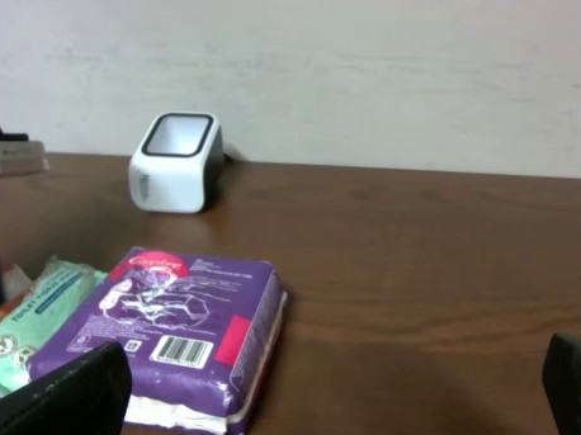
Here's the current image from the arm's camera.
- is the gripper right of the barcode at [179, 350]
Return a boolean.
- true
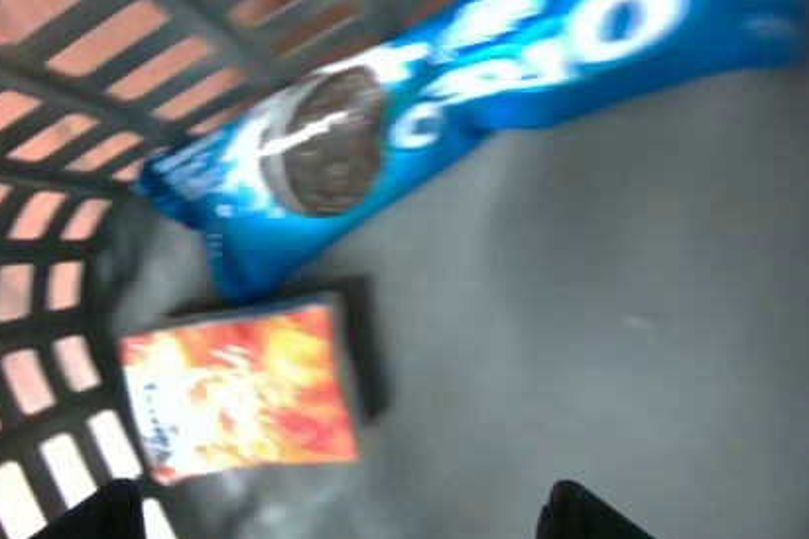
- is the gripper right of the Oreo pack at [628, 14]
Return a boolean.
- false
